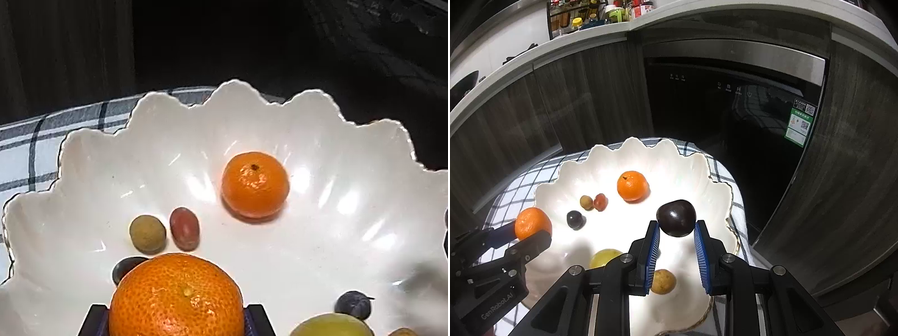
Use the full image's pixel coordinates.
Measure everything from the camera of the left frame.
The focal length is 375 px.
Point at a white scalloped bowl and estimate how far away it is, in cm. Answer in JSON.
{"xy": [338, 157], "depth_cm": 25.1}
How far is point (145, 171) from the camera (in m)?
0.25
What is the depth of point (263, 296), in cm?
21.9
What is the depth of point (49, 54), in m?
0.59
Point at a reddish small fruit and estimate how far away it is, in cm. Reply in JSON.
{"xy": [183, 227], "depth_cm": 23.5}
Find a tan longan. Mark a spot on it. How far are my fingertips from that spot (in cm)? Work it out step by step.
Where the fingertips would meet: at (173, 316), depth ≈ 13.1 cm
Tan longan: at (146, 232), depth ≈ 22.8 cm
Forward = object depth − fingertip depth = 22.8 − 13.1 = 9.7 cm
Right of the fingertips ≈ -1.6 cm
Down from the fingertips ≈ -2.6 cm
Distance = √(forward² + right² + down²) = √(9.7² + (-1.6)² + (-2.6)²) = 10.2 cm
